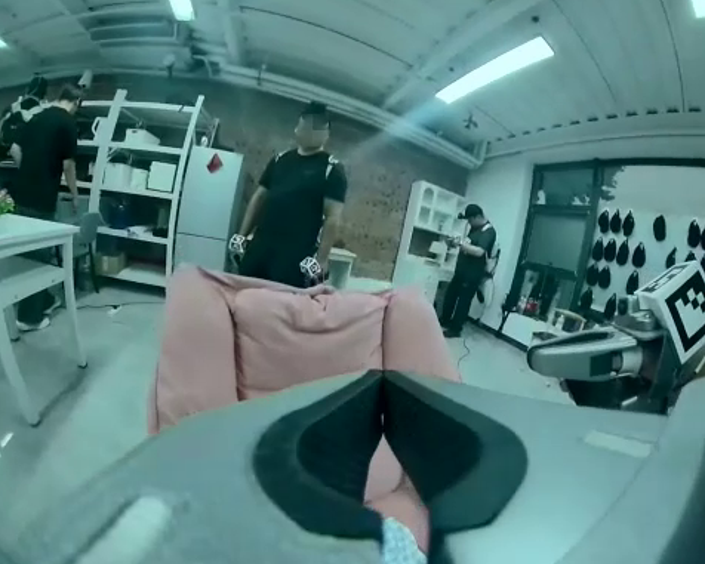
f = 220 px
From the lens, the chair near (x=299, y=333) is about 0.5 m away.
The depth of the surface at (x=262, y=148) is 2.4 m.
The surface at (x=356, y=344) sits 0.5 m from the camera.
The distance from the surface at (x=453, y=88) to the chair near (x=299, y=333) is 2.4 m.
